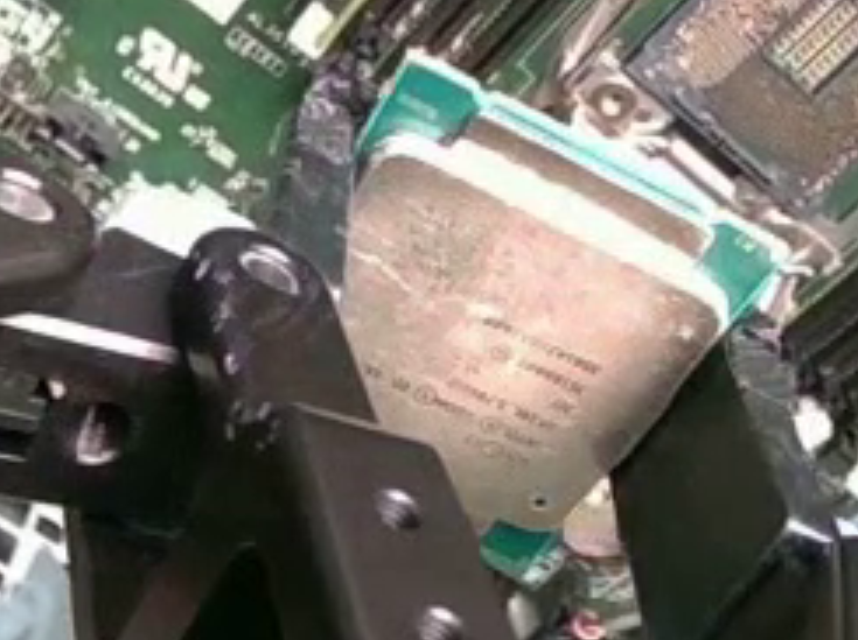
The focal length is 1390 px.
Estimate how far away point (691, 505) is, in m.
0.14
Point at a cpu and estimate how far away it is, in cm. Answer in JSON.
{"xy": [537, 306], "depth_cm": 14.7}
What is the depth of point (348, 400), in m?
0.10
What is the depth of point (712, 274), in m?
0.15
